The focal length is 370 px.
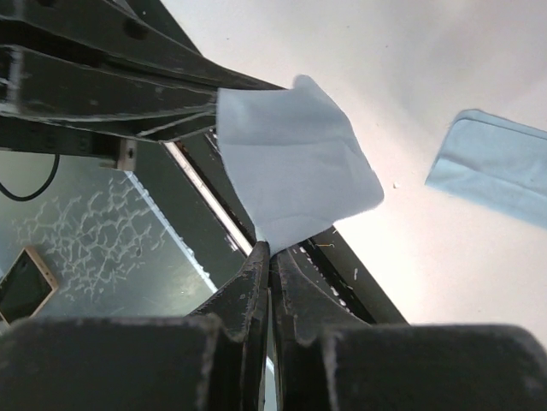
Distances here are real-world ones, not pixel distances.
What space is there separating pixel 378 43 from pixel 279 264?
0.858 feet

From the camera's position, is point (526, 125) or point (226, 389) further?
point (526, 125)

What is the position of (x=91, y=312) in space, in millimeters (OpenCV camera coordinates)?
(-264, 154, 529)

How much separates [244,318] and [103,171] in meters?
0.44

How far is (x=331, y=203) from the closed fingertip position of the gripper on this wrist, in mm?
37

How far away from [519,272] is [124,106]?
0.32 metres

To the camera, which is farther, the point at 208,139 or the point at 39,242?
the point at 39,242

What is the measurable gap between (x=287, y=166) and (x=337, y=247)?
21.6cm

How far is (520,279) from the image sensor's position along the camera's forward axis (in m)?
0.30

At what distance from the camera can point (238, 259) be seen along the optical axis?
40.6 cm

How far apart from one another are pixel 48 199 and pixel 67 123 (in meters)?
0.43

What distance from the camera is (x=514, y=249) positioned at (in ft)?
0.99

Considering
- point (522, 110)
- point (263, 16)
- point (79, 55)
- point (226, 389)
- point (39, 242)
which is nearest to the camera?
point (226, 389)

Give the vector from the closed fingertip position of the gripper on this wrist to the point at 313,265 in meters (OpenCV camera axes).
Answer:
(0.042, 0.044, 0.224)

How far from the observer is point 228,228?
0.40 meters

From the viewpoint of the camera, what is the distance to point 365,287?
363 millimetres

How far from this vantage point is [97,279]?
50.6 cm

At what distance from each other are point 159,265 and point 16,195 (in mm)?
266

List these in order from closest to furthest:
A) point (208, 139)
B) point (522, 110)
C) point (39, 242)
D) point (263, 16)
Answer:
1. point (522, 110)
2. point (263, 16)
3. point (208, 139)
4. point (39, 242)

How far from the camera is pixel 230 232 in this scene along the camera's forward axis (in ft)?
1.33

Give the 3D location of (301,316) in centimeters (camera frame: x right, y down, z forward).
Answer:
(0.6, 2.3, 7.7)

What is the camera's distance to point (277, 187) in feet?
0.52

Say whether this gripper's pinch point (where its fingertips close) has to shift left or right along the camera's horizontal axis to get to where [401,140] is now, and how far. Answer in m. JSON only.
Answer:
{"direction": "right", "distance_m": 0.112}

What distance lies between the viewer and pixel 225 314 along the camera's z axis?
7.8 cm

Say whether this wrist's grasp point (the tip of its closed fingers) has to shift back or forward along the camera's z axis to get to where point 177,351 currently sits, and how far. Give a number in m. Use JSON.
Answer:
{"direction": "back", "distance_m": 0.117}

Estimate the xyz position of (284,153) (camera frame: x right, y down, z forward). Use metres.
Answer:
(0.005, -0.024, 0.170)

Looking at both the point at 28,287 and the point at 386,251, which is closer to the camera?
the point at 386,251
